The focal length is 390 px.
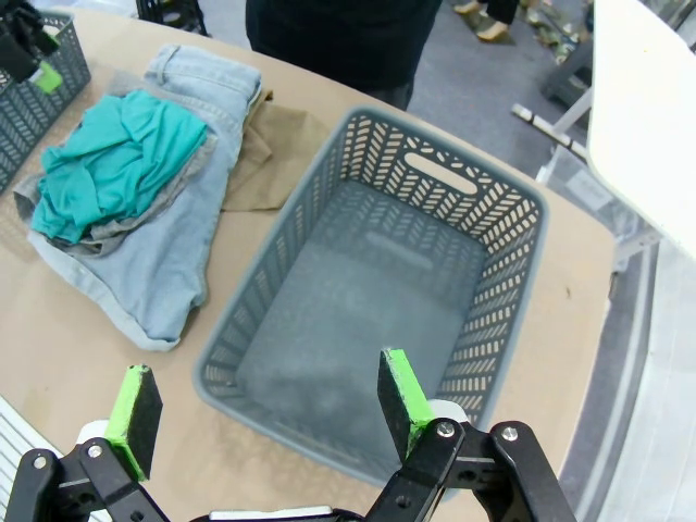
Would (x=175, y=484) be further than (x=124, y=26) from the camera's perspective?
No

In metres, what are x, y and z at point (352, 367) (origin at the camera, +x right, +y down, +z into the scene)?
(0.003, 0.101, 0.392)

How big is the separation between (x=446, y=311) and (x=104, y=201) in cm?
36.3

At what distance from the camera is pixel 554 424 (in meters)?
0.367

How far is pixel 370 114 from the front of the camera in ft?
1.134

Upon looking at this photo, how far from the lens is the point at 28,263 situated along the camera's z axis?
38.5 cm

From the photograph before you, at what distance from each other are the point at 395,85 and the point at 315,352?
44.6 centimetres

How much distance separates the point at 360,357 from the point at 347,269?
0.096 m

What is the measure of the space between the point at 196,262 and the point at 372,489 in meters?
0.290

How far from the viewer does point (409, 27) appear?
0.479 metres

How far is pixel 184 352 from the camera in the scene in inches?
15.87

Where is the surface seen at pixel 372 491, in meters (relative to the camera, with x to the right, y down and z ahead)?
(0.022, 0.221, 0.348)

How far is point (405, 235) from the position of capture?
441 mm

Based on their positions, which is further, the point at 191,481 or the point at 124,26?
the point at 124,26

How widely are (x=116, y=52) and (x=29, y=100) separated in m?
0.179

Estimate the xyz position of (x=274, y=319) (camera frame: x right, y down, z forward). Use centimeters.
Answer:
(-7.9, 5.4, 40.4)

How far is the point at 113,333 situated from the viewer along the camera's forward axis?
373 millimetres

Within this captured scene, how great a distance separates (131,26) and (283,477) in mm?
695

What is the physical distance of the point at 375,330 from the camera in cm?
40.6

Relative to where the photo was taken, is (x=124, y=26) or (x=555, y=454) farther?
(x=124, y=26)

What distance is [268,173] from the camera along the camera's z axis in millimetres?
437
